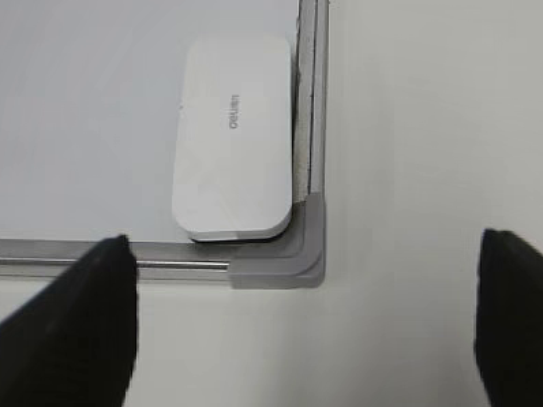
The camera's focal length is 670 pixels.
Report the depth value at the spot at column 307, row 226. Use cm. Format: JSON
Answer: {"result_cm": 35.5}
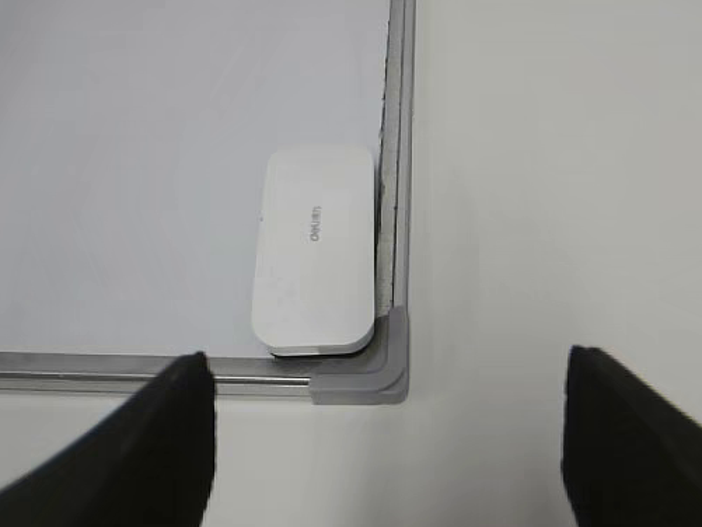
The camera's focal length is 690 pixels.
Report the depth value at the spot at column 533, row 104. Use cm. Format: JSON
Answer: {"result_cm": 45.6}
